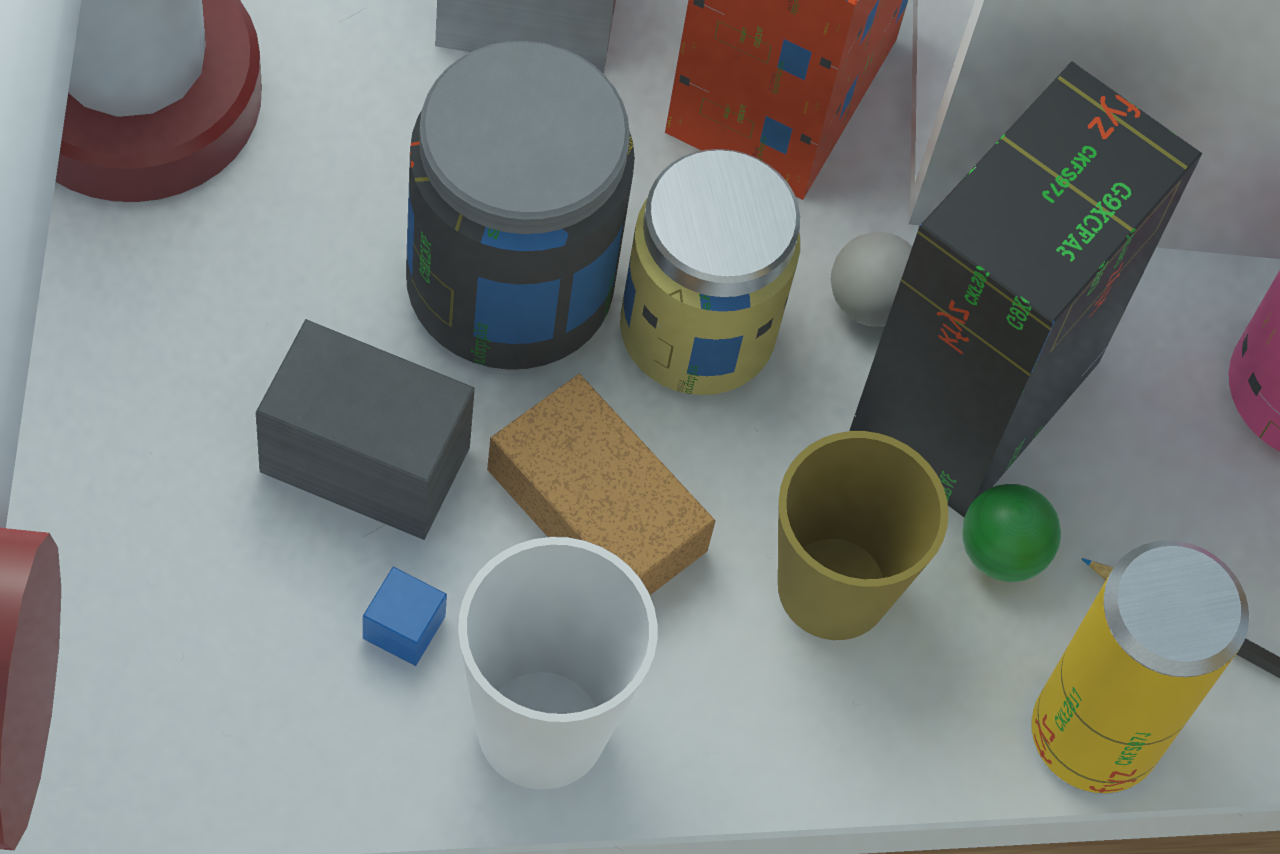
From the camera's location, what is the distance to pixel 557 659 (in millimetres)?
1136

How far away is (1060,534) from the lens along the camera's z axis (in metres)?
1.167

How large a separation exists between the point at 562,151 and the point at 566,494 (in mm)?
138

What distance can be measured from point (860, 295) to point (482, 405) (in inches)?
6.43

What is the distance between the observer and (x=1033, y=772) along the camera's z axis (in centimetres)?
115.0

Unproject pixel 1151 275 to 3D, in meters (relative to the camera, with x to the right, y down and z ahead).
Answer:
(0.221, -0.066, 1.257)

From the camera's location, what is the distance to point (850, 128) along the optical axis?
50.28 inches

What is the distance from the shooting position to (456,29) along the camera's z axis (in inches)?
49.70

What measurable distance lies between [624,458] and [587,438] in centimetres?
1.7

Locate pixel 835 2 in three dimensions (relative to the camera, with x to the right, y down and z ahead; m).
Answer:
(0.076, -0.165, 1.131)

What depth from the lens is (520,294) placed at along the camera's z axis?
1145mm

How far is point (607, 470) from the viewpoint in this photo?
3.796 feet

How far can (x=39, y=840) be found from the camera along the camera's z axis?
110.2cm

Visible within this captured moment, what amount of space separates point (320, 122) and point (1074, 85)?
343 millimetres

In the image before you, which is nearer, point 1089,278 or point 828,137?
point 1089,278

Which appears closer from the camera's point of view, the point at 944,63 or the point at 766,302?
the point at 766,302

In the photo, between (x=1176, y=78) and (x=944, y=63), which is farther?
(x=944, y=63)
